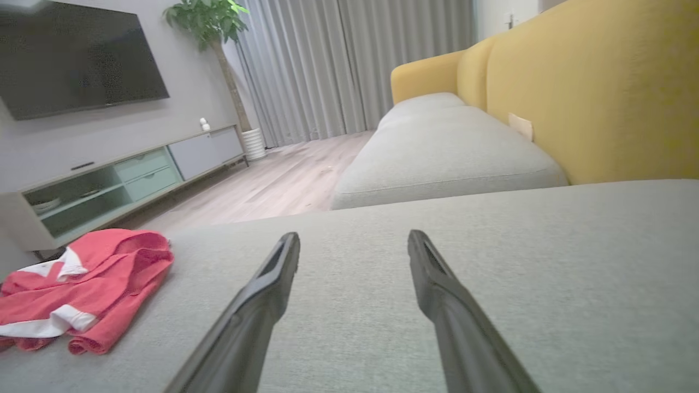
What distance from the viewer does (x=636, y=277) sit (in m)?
0.212

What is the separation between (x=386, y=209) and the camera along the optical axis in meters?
0.441

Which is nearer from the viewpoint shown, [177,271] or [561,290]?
[561,290]

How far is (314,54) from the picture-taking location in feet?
11.381

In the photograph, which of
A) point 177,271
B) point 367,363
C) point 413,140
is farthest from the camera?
point 413,140

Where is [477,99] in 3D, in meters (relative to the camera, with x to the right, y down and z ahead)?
(0.715, -0.665, 1.493)

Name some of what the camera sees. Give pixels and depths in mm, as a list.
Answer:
- garment (82, 289): 331 mm
- TV cabinet (125, 180): 1853 mm

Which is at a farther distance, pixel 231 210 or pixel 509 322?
pixel 231 210

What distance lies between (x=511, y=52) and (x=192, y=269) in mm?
1205

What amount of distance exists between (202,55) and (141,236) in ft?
11.622

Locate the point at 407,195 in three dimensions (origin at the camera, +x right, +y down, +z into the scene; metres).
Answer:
(0.136, -0.053, 0.633)

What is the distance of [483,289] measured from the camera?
23.5 centimetres

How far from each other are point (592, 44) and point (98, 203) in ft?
8.269

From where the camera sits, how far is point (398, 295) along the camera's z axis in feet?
0.819

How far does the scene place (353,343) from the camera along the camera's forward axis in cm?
21.7

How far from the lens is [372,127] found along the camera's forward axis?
3728mm

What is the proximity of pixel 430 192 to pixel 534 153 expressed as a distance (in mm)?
264

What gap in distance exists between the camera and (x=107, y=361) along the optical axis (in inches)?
10.42
